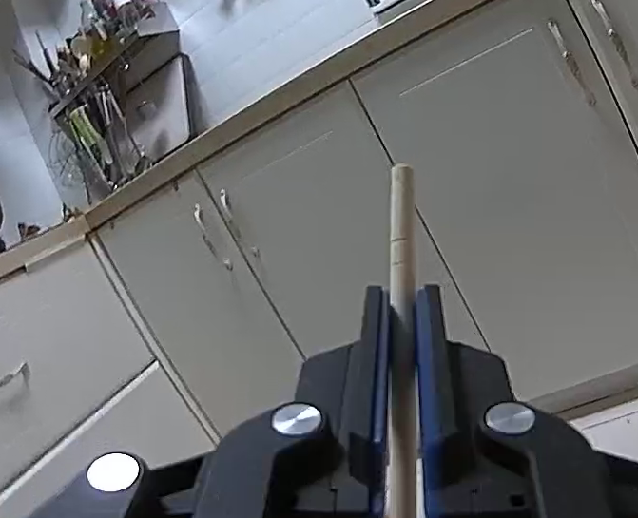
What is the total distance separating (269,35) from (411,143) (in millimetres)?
798

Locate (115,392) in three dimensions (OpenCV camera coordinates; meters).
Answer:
(-0.460, 0.308, 1.244)

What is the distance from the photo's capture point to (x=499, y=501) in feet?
0.233

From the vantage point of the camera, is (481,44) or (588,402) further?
(588,402)

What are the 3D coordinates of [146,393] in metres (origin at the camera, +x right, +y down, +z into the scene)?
(-0.405, 0.320, 1.310)

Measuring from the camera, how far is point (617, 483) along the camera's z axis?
0.072 m

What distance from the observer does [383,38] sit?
0.883m

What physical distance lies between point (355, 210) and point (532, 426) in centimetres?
95.3

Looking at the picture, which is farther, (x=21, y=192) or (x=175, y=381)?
(x=21, y=192)

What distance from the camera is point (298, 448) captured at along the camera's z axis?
3.12 inches

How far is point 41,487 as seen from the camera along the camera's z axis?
3.287ft

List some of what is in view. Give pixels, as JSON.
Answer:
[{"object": "pale chopstick", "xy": [400, 231]}]

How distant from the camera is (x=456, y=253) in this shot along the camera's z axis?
3.204 feet

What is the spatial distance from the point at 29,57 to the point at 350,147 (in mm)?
1371

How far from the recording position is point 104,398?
1.213 m

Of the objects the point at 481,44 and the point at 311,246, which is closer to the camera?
the point at 481,44

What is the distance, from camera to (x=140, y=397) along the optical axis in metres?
1.288

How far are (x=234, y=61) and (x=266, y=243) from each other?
28.87 inches
